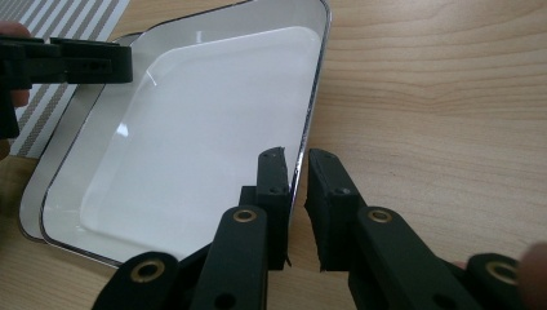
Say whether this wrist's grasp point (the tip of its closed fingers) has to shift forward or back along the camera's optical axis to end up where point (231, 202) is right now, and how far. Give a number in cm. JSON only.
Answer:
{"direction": "forward", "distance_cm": 4.0}

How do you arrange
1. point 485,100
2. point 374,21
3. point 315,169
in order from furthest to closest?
point 374,21, point 485,100, point 315,169

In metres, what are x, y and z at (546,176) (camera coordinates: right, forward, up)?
(0.122, 0.125, -0.010)

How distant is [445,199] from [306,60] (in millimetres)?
107

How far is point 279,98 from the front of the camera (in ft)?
0.56

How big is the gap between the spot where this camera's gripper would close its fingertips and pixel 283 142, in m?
0.05

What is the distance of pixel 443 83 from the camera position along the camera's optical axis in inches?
6.15

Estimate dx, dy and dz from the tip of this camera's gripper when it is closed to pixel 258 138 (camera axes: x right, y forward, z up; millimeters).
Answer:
(-17, 52, 16)

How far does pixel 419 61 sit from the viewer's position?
0.17 meters

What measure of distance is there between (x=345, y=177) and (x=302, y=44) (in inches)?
4.66

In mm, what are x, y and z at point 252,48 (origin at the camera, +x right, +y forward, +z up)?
(-14, 188, 71)

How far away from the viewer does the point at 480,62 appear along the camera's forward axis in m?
0.16

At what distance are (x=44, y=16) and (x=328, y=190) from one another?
38.7 centimetres

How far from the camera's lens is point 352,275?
72 mm

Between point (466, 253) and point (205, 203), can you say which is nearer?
point (466, 253)

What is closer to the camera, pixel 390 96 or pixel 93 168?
pixel 390 96

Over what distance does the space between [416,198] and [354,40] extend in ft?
0.36

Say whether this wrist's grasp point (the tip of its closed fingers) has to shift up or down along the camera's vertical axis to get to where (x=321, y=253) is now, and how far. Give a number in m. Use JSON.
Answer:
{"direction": "down", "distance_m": 0.021}

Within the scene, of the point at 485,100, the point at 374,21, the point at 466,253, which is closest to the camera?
the point at 466,253

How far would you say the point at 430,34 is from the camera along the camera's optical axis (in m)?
0.17

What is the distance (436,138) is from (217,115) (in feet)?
0.41

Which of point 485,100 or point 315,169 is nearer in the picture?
point 315,169

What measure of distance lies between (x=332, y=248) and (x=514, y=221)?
0.327 feet

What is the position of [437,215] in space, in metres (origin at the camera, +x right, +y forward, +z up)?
(0.076, 0.129, -0.028)

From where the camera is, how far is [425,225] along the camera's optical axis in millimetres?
129

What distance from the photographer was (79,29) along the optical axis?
0.28 meters

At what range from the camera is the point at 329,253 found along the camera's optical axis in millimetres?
76
